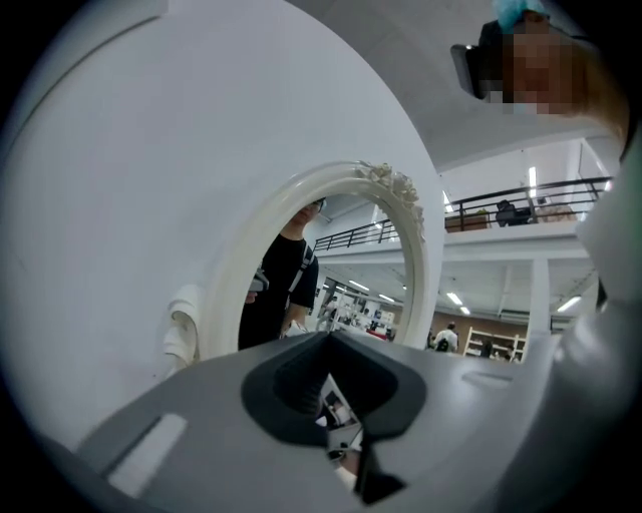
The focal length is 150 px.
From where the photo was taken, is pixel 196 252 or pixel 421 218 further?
pixel 421 218

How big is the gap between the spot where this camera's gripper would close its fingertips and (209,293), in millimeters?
153

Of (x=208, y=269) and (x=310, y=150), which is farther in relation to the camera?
(x=310, y=150)

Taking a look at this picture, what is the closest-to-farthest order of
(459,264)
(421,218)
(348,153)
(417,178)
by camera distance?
1. (348,153)
2. (421,218)
3. (417,178)
4. (459,264)

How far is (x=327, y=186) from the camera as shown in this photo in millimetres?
239

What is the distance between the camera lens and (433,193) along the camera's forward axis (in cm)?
62.6

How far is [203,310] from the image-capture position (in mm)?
146

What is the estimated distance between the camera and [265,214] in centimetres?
18.6

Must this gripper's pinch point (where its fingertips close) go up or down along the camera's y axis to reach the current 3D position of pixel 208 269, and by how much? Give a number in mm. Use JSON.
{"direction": "up", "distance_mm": 37}

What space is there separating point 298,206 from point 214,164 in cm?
14.4

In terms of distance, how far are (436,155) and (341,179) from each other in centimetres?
423.5

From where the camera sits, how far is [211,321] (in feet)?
0.483

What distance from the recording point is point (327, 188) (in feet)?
0.791

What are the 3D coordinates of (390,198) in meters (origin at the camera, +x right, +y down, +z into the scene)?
(0.163, -0.144, 0.346)

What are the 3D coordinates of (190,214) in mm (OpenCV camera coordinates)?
(-181, -56, 160)

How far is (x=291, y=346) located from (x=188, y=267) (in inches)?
7.21

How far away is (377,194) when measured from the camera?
0.336 metres

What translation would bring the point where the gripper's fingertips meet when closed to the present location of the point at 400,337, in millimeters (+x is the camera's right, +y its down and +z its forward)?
(226, 197, 299)

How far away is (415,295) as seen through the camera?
417mm

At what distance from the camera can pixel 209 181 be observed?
0.171 metres

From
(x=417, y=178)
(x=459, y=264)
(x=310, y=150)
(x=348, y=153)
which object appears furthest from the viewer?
(x=459, y=264)

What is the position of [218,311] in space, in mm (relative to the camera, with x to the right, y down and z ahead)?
(-128, 65, 153)

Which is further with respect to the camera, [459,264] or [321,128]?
[459,264]

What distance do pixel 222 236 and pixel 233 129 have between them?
0.182 m

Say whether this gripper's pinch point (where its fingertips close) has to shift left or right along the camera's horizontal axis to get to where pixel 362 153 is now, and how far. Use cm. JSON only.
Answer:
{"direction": "right", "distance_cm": 8.5}

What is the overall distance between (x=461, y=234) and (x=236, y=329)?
9.869ft

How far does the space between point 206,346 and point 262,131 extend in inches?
13.21
